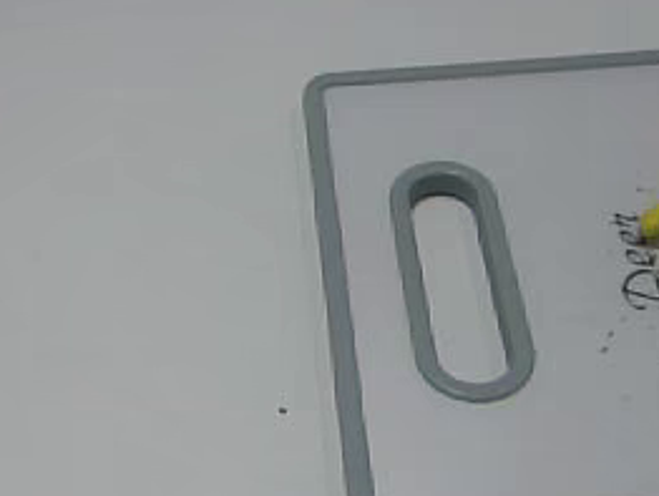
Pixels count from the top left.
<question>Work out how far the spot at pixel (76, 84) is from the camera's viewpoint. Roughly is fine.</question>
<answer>52cm</answer>
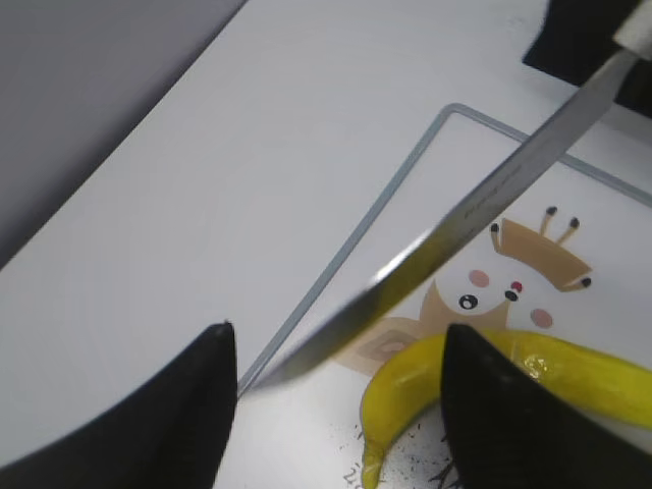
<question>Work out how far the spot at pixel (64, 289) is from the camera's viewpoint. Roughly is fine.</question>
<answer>38cm</answer>
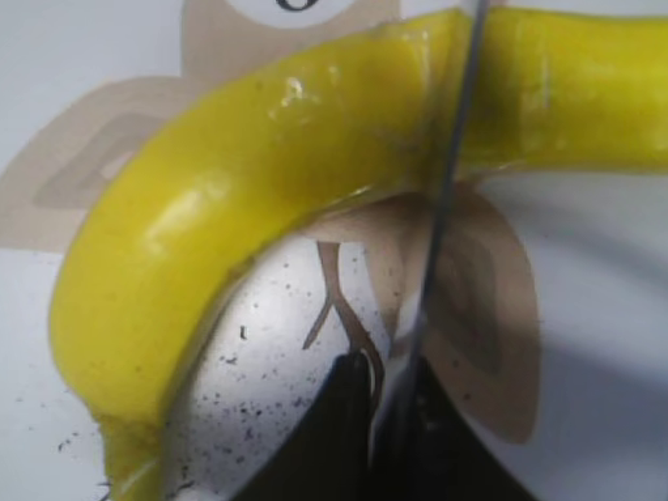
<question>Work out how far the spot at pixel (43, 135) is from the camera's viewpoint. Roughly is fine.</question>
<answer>15cm</answer>
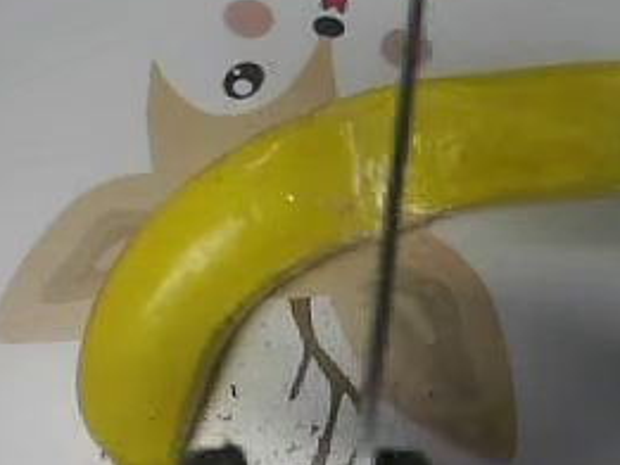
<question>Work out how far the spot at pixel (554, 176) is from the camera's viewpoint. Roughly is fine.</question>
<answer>28cm</answer>
